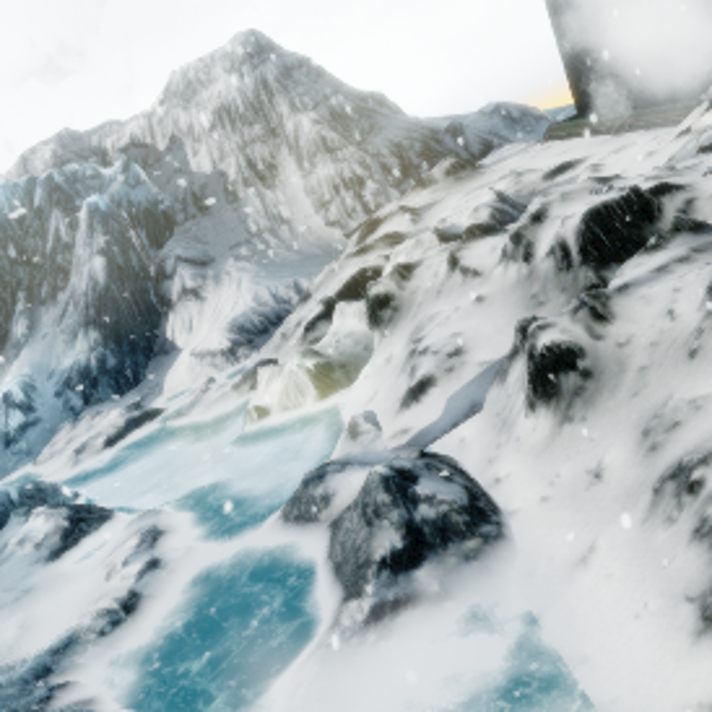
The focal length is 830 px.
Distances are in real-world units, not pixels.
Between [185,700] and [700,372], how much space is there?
4144 mm

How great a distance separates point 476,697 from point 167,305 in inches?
590

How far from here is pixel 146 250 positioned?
64.7 ft

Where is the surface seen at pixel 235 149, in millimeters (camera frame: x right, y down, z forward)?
(-2888, -4587, 20561)

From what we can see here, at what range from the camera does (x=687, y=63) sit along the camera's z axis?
12973mm

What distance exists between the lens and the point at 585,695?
13.8 feet

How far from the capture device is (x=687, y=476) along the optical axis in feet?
14.7

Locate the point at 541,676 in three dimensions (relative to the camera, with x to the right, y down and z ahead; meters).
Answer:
(1.02, 1.76, 4.38)

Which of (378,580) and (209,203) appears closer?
(378,580)

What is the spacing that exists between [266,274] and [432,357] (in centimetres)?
980

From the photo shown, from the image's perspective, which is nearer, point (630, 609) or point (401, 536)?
point (630, 609)

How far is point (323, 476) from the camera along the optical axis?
735cm

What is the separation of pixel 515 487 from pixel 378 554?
119 cm

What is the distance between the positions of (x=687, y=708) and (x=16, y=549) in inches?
321

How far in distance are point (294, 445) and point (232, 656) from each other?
4.42 metres

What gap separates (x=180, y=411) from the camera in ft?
43.2

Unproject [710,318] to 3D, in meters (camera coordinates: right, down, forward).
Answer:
(2.21, -0.18, 5.54)

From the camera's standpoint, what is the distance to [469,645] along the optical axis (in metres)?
4.74

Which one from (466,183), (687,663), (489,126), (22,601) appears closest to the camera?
(687,663)

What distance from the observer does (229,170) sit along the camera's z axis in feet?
67.2

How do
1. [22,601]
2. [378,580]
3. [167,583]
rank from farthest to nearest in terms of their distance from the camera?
[22,601]
[167,583]
[378,580]

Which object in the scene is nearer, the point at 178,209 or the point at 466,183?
the point at 466,183

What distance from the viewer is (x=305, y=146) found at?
65.4ft
